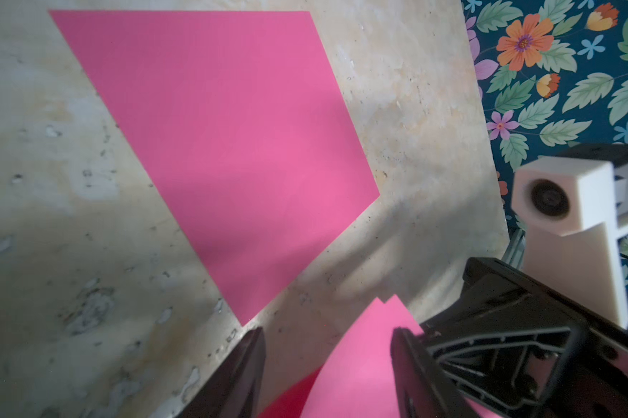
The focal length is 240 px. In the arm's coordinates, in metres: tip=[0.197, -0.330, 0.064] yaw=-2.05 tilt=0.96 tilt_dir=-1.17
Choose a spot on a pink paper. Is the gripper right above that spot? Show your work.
Pink paper: pixel (218, 89)
Where the gripper would land: (268, 317)
Offset right in the image ≈ -0.039 m
Offset up in the image ≈ 0.114 m
Image right, in the arm's axes = (cos(yaw), sin(yaw)) = (cos(-2.05), sin(-2.05)) = (-0.461, -0.887)
Image up, in the arm's axes = (-sin(yaw), cos(yaw)) = (0.887, -0.461)
Move = offset right × image right + offset up × image up = -0.039 × (-0.461, -0.887) + 0.114 × (0.887, -0.461) = (0.119, -0.018) m
Goal = tip + move = (0.197, -0.330) + (0.119, -0.018) = (0.316, -0.348) m
Distance to move = √(0.119² + (-0.018)²) = 0.120 m
Lined up (within 0.02 m)? 0.120 ≥ 0.02, so no
